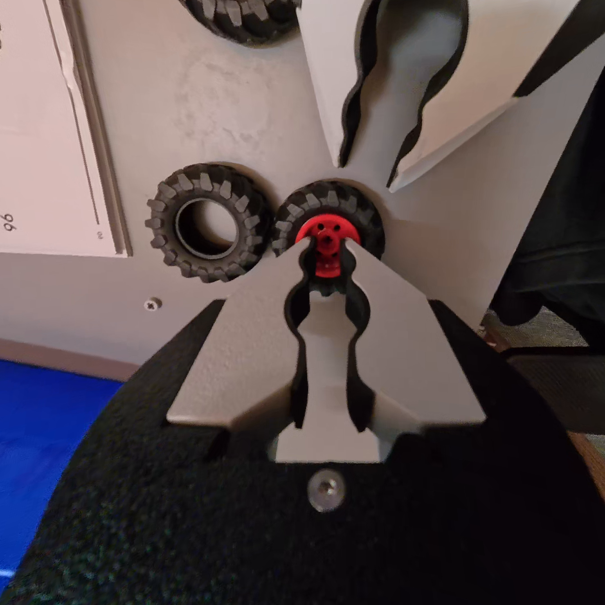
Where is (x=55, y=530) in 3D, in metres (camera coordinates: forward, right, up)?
(0.056, -0.037, -0.034)

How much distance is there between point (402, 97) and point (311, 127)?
0.144 ft

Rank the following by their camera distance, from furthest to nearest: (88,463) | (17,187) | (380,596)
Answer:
(17,187) > (88,463) > (380,596)

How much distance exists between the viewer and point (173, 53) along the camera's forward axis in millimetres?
131

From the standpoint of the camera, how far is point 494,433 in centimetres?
6.2

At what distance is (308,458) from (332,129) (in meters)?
0.236

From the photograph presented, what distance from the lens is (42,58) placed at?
132 millimetres

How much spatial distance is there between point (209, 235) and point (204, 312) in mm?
88

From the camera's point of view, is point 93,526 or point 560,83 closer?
point 93,526

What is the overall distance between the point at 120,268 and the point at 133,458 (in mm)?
148

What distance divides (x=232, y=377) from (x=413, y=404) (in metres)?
0.041

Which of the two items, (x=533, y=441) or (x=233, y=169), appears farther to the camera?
(x=233, y=169)

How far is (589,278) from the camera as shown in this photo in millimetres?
166

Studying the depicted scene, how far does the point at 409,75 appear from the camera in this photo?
0.128 metres

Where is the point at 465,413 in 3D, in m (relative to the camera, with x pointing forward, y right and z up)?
(0.065, 0.034, -0.023)

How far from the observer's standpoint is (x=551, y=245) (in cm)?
17.7

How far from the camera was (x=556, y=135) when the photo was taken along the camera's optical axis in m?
0.135

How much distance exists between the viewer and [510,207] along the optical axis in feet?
0.506

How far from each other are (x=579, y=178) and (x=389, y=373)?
17.6cm

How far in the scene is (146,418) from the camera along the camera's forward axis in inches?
2.74

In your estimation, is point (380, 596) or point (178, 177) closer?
point (380, 596)

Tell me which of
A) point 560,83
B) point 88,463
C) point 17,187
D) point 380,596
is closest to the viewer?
point 380,596

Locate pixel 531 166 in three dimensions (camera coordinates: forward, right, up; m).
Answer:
(0.143, 0.115, 0.069)
